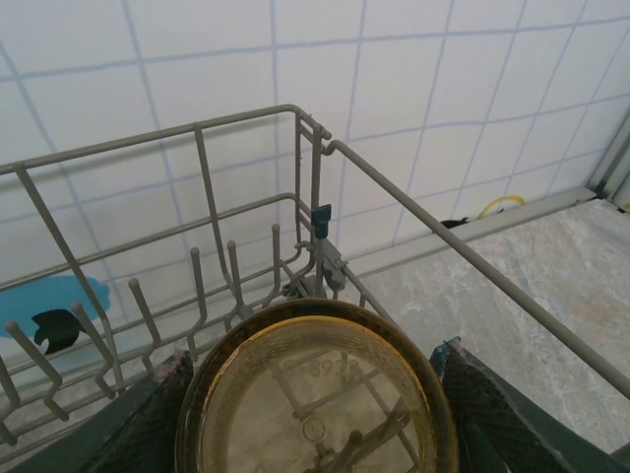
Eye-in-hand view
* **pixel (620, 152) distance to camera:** 18.4 inches.
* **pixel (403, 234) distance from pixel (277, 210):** 6.2 inches.
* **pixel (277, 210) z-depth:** 12.8 inches.
